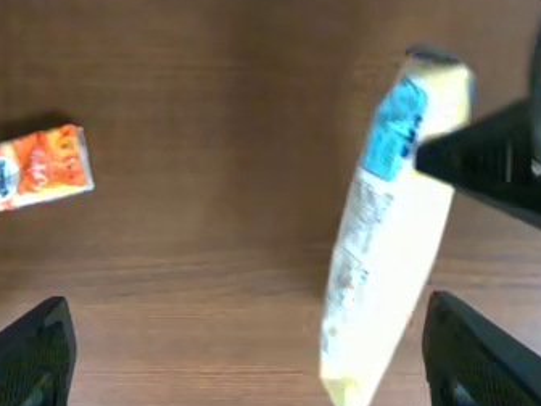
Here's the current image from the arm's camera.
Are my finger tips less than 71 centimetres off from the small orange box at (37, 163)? yes
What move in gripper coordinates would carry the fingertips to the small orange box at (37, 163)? left 16.7 centimetres / down 12.4 centimetres / forward 28.4 centimetres
